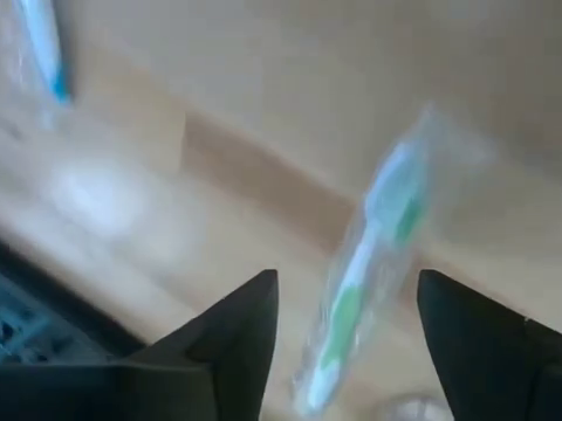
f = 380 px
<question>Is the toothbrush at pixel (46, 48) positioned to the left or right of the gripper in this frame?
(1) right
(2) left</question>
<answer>2</answer>
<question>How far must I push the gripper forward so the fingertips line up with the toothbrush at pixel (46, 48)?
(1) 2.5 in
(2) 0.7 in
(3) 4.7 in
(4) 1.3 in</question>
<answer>1</answer>
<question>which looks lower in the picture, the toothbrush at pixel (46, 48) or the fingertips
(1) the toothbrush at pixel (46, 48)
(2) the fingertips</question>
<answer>2</answer>
